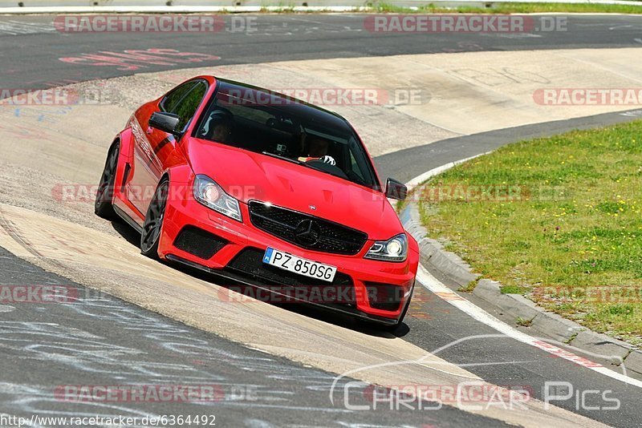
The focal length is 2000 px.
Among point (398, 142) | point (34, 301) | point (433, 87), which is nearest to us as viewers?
point (34, 301)

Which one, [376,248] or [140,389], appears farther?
[376,248]

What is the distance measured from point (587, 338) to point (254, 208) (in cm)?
322

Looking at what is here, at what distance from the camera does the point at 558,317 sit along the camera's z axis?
57.2 feet

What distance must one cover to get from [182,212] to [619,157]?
18179mm

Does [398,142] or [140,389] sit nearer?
[140,389]

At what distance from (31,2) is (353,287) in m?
40.6

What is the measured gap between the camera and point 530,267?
2041cm

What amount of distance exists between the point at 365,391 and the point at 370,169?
8.11 metres

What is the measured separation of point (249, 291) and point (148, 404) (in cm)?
643

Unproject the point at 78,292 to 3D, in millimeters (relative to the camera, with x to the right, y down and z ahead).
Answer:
(-1489, 485, 12242)

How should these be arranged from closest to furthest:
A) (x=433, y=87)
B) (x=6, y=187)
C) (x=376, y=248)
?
(x=376, y=248) → (x=6, y=187) → (x=433, y=87)

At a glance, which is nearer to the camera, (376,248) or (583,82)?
(376,248)

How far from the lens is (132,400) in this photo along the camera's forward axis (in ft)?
29.8

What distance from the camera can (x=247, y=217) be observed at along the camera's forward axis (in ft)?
49.2

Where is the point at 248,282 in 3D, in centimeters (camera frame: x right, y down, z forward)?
(-54, 51, 1484)

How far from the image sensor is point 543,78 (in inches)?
1987

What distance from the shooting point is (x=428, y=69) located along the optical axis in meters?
49.4

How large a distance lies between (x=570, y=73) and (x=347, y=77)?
8.86 metres

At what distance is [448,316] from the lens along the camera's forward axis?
58.4 feet

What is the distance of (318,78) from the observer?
4391 cm

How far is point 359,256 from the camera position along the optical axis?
50.4ft

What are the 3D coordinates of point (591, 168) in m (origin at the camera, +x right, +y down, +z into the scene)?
(4.14, -0.69, 30.59)
